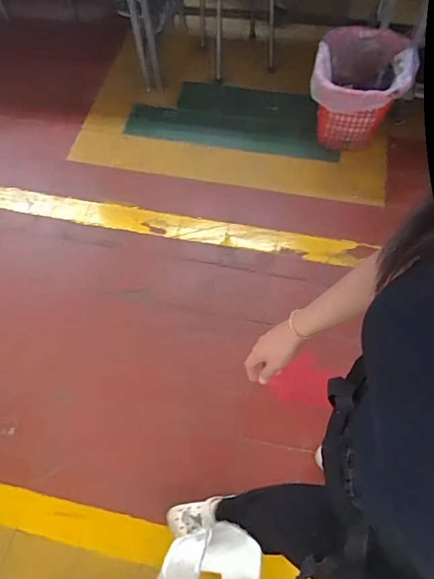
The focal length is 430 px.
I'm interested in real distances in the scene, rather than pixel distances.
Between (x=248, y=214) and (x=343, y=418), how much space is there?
1.427 metres

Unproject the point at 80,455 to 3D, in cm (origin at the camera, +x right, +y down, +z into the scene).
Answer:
(-43.2, 52.8, 138.2)

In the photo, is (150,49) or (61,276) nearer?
(61,276)

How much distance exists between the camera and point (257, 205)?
6.159ft

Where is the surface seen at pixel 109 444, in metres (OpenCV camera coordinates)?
(-0.348, 0.505, 1.413)

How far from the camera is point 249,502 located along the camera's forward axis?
104.4 centimetres

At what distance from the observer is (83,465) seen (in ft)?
4.486

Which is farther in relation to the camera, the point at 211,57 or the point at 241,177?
the point at 211,57

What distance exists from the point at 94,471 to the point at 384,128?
1.653m

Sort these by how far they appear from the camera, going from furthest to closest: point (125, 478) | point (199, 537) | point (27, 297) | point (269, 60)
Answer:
point (269, 60) → point (27, 297) → point (125, 478) → point (199, 537)

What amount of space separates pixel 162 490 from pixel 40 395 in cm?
52.0

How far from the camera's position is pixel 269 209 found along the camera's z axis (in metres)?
1.869

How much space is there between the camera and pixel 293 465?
132.6cm

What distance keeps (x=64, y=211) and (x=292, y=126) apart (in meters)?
1.053

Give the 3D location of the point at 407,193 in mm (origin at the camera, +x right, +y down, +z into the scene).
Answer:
(752, -381, 1716)

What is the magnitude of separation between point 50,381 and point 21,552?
50.5 cm

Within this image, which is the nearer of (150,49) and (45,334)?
(45,334)

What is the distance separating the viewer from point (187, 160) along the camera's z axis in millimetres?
1895

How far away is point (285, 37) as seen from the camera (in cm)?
212.4

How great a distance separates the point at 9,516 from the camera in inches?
51.35

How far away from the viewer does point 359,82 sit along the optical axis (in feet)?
5.577

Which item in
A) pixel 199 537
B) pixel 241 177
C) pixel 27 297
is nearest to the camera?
pixel 199 537

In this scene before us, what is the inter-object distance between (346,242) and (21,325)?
49.51 inches
